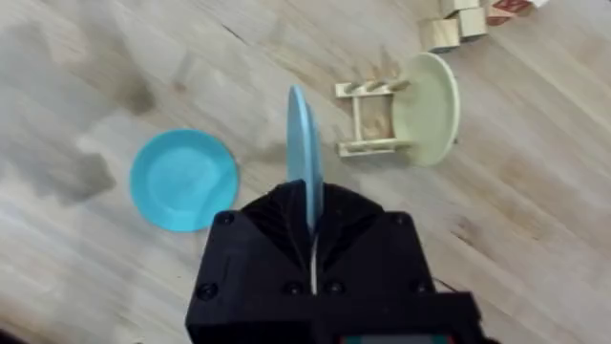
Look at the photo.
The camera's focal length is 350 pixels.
- What distance separates point x=438, y=245 from point x=288, y=53, in centimeters? Round it.
- approx. 29 cm
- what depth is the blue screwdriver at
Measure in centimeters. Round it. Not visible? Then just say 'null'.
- null
- Find the cream-yellow plate. Give the pixel, then the depth in centimeters. Not visible? Then just say 'null'.
- x=429, y=108, 34 cm
- What distance is point x=557, y=29 from the camera at, in centimeters? Round it.
- approx. 44 cm
